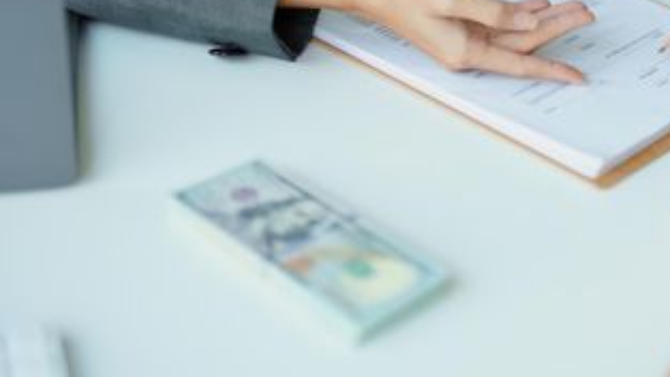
<question>Please tell me how long the hundred dollar bill at 311,247 is.</question>
<answer>0.14 m</answer>
<question>At what distance from the camera does the wooden clipboard at 643,155 appear?</question>
<answer>1.29 m</answer>
<question>Estimate how far from the lens the contract document at 600,52 is.</question>
<answer>1.38 m</answer>
<question>Quick one: depth of the hundred dollar bill at 311,247?</question>
<answer>1.17 m</answer>
